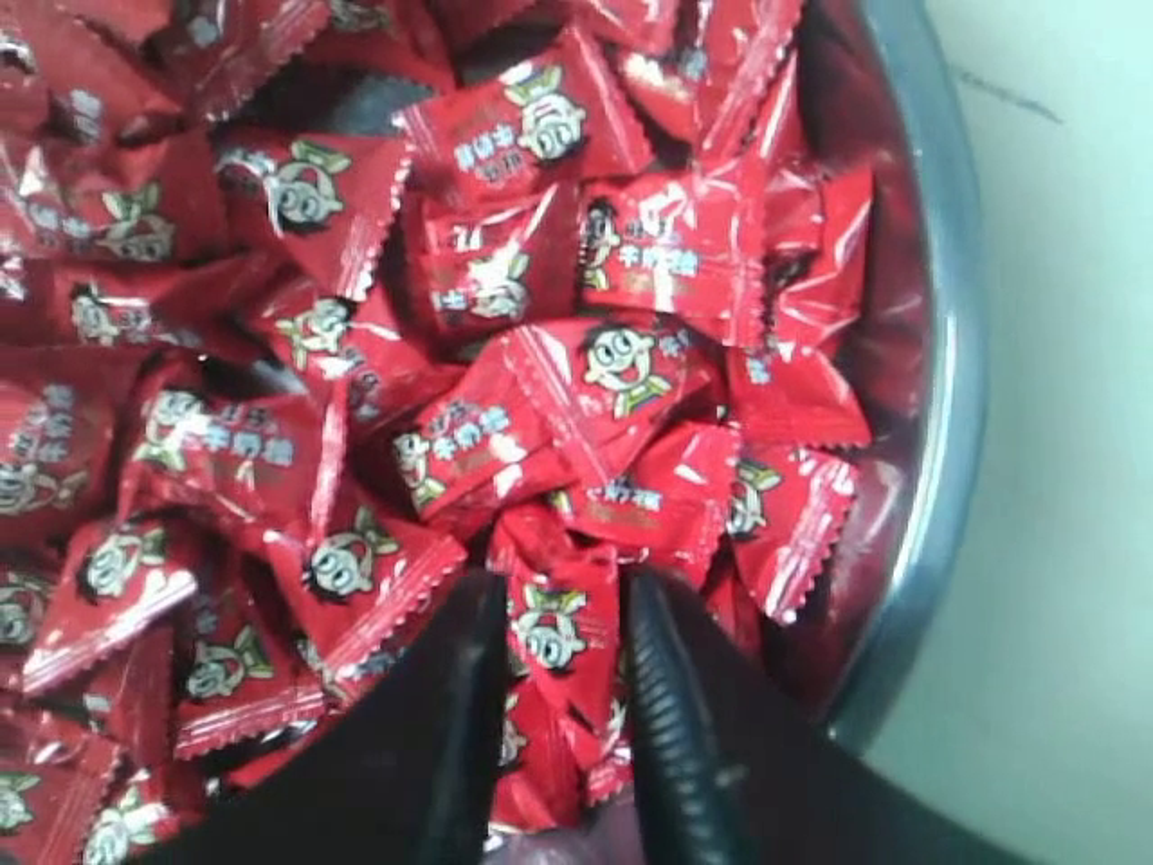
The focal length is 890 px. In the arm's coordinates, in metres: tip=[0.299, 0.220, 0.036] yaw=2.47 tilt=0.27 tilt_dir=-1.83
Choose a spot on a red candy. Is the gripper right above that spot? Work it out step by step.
Red candy: pixel (553, 121)
Where the gripper would land: (585, 570)
Error right in the image ~ -0.008 m
Error up in the image ~ 0.074 m
Image right, in the arm's axes = (cos(yaw), sin(yaw)) = (cos(2.47), sin(2.47)) = (-0.783, 0.622)
Image up, in the arm's axes = (-sin(yaw), cos(yaw)) = (-0.622, -0.783)
Move = error right * image right + error up * image up = -0.008 * (-0.783, 0.622) + 0.074 * (-0.622, -0.783) = (-0.040, -0.063) m
Goal = tip + move = (0.299, 0.220) + (-0.040, -0.063) = (0.259, 0.157) m
Length of the move = sqrt((-0.040)**2 + (-0.063)**2) = 0.075 m
Lined up (within 0.02 m)? 0.075 >= 0.02, so no
